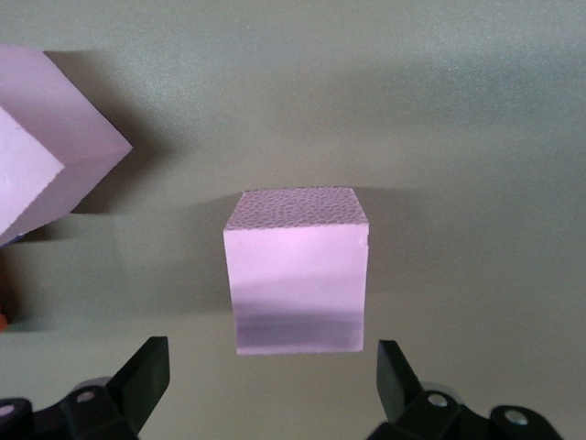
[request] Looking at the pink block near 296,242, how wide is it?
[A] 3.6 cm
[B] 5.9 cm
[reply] B
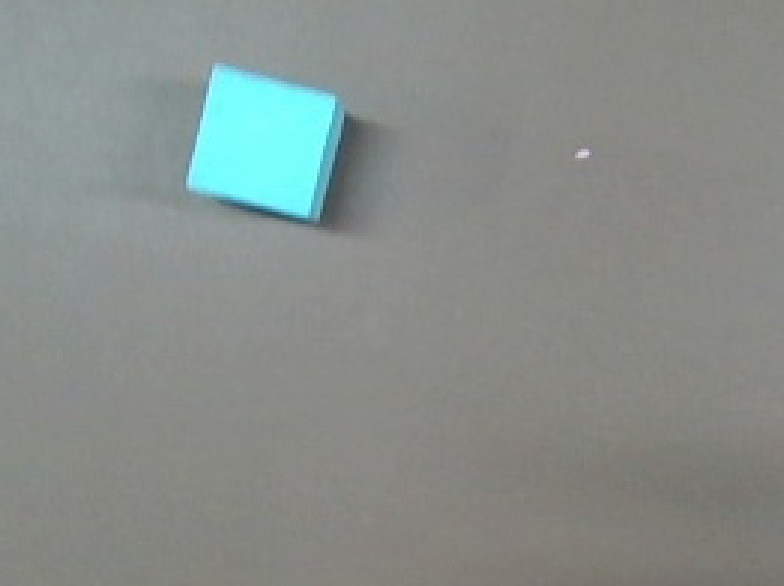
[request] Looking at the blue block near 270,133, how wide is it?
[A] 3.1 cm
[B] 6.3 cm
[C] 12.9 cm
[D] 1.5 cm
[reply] B
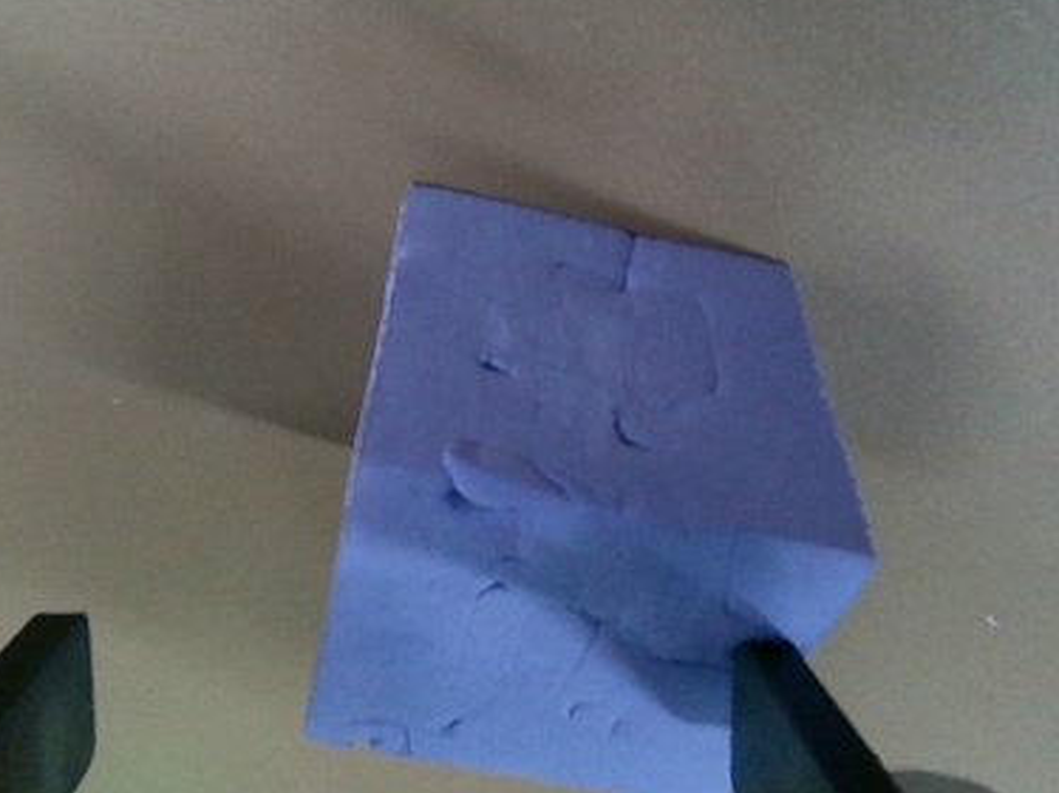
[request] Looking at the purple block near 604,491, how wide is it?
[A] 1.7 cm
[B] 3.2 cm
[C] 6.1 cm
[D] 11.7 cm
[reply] C
